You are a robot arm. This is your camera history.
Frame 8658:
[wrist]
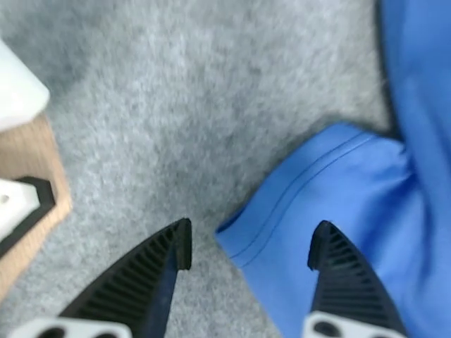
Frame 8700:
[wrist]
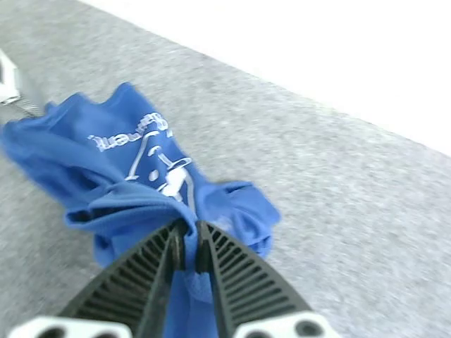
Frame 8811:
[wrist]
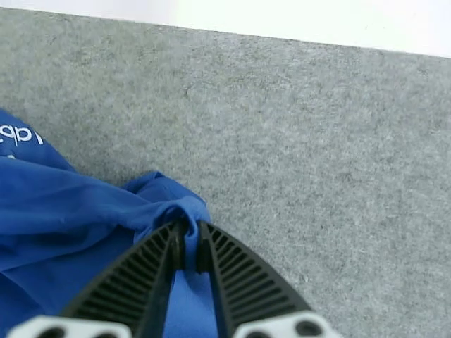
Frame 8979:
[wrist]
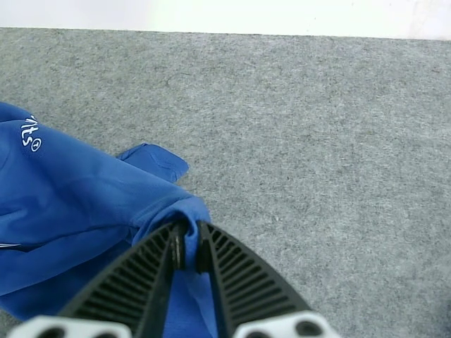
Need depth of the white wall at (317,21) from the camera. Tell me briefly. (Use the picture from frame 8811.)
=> 33.9 centimeters, roughly.
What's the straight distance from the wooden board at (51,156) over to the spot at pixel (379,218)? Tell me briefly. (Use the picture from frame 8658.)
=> Estimated: 16.9 centimeters.
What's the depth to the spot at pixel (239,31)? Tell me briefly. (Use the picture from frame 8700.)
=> Roughly 45.0 centimeters from the viewpoint.
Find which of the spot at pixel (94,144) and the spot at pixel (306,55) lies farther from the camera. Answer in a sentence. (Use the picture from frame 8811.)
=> The spot at pixel (306,55) is the more distant one.
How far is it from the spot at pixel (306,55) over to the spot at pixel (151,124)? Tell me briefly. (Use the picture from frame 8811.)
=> 18.2 centimeters or so.
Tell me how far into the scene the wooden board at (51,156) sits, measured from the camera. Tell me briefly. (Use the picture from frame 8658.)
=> 15.5 centimeters or so.
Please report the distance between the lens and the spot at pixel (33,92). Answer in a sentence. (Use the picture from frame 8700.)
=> I'd estimate 40.1 centimeters.
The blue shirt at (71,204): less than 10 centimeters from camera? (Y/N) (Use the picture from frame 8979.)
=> N.
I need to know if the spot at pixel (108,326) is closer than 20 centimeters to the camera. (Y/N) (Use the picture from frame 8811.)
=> Y.
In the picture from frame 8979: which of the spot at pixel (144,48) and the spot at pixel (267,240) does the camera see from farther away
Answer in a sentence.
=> It's the spot at pixel (144,48).
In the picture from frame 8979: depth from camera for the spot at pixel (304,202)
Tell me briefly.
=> 29.8 centimeters from the camera.
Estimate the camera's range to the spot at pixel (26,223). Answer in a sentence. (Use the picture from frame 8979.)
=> It's about 21.4 centimeters away.
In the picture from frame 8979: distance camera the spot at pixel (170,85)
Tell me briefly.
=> 37.2 centimeters.
